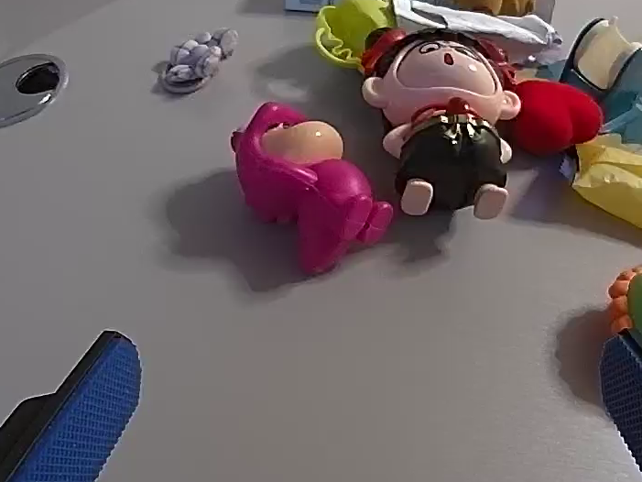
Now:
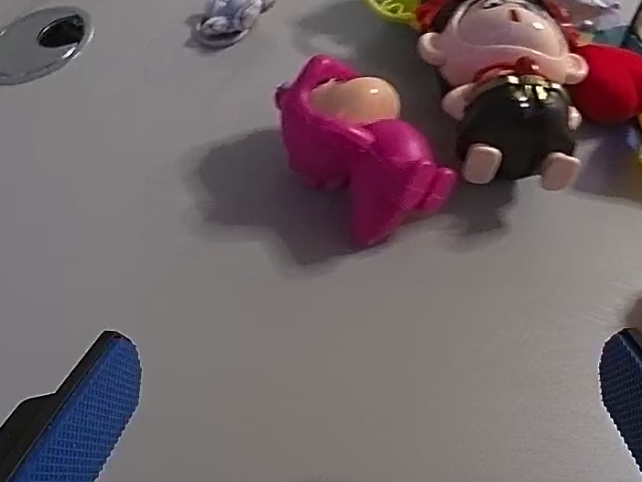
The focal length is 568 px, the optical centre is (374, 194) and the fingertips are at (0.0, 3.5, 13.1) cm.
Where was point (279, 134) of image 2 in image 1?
[236, 174]
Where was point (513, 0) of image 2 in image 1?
[449, 44]
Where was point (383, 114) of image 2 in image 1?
[327, 154]
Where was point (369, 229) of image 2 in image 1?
[315, 259]
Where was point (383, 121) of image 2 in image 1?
[326, 161]
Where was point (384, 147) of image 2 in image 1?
[326, 185]
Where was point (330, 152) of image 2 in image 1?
[279, 190]
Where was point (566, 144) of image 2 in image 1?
[497, 176]
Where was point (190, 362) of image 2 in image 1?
[158, 379]
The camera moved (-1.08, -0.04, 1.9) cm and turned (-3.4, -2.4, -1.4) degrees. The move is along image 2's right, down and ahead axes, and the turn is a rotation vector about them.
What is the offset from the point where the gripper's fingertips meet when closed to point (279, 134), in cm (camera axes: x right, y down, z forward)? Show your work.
Same point in image 1: (236, 174)
Lens distortion: too large to triangulate
Depth ≈ 21.7 cm
Right of the camera = (x - centre x) × depth / focal length = (279 - 374) × 21.7 / 568 = -3.6 cm
Down from the camera = (y - centre y) × depth / focal length = (134 - 194) × 21.7 / 568 = -2.3 cm
Offset = (right, down, depth) - fingertips = (-3.6, -2.3, 21.7) - (0.0, 3.5, 13.1) = (-3.6, -5.8, 8.6) cm
If I closed now, would that point be between the fingertips? no
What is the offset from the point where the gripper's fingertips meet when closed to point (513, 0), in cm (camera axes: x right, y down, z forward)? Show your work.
Same point in image 1: (449, 44)
Lens distortion: too large to triangulate
Depth ≈ 20.9 cm
Right of the camera ≈ 5.4 cm
Down from the camera ≈ -7.6 cm
Offset = (right, down, depth) - fingertips = (5.4, -7.6, 20.9) - (0.0, 3.5, 13.1) = (5.4, -11.1, 7.8) cm
If I closed now, would that point be between the fingertips? no
